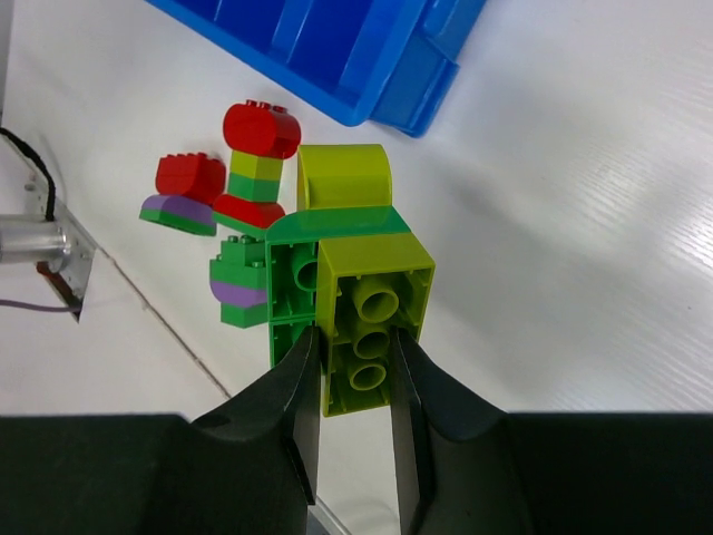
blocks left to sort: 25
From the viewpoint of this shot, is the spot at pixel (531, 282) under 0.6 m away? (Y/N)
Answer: Y
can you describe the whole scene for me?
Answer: a black gripper is holding a few green and yellow-green toy blocks over a white surface. small stacks of red, green and purple blocks sit beside them, with part of a blue bin at the top. on the left there's a metal post on a base with a cable near it.
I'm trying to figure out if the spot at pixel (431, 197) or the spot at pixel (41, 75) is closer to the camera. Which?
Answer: spot at pixel (431, 197)
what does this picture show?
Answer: a dark two-fingered gripper holding some green toy building blocks above a white surface, with more colourful blocks and a blue bin nearby.
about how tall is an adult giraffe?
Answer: an adult giraffe is usually around 4.5 to 5.5 metres tall.
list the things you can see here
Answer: toy blocks, blue bin, black gripper, white table, metal post, cables
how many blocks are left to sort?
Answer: 25 blocks
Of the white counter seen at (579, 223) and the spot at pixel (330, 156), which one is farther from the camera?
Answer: white counter seen at (579, 223)
